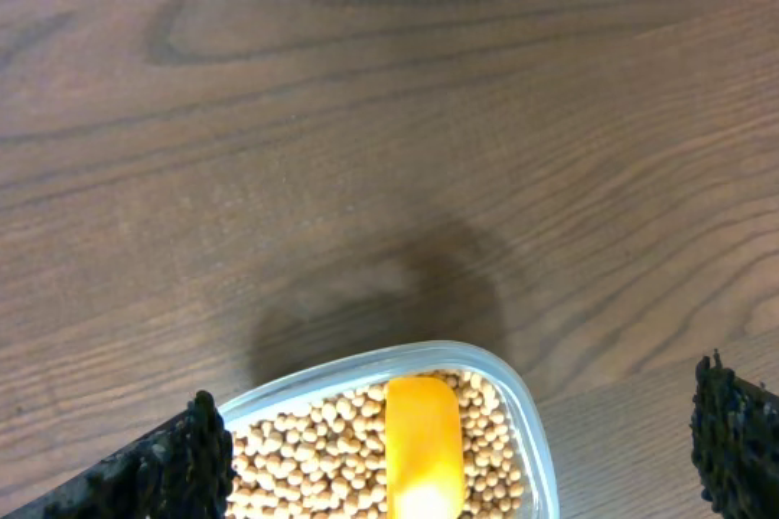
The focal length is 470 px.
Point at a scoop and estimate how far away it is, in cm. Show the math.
Position in the image: (423, 441)
Edges: (385, 448), (463, 446)
Size in the image = sqrt((463 - 385)^2 + (448 - 446)^2) = 78 px
True size: about 3.2 cm
Depth = focal length * true size / size in the image = 470 * 3.2 / 78 = 19.3 cm
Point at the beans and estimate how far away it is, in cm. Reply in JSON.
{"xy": [318, 447], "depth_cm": 21.0}
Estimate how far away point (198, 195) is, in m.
0.257
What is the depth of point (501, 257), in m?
0.273
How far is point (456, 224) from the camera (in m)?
0.270
